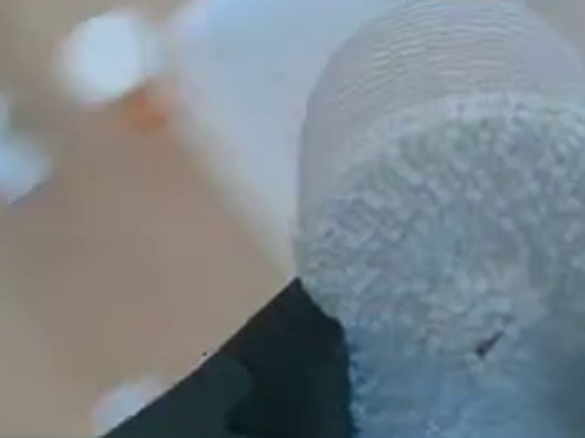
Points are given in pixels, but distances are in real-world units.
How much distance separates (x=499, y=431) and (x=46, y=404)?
0.389m

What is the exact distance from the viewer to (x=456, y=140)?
0.079m

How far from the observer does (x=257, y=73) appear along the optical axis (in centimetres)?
26.7

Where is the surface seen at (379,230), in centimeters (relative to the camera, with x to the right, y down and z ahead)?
(0.9, 0.1, 8.3)

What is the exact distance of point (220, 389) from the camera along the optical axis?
0.228ft

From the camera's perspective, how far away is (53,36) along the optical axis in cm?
48.1

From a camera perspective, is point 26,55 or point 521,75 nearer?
point 521,75

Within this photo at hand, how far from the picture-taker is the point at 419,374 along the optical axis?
8.8 centimetres

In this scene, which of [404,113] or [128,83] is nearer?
[404,113]

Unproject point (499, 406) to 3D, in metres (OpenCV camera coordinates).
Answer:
(0.023, 0.020, 0.088)

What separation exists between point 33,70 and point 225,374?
0.443 meters

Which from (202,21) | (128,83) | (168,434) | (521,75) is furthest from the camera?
(128,83)

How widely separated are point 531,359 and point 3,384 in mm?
408

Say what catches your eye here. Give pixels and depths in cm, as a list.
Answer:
- white roll (489,252): 8.2 cm

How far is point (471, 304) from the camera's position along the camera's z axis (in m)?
0.084

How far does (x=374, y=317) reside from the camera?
0.282ft

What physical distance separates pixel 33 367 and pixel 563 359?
0.403 m

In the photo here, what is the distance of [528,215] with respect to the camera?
0.080 m
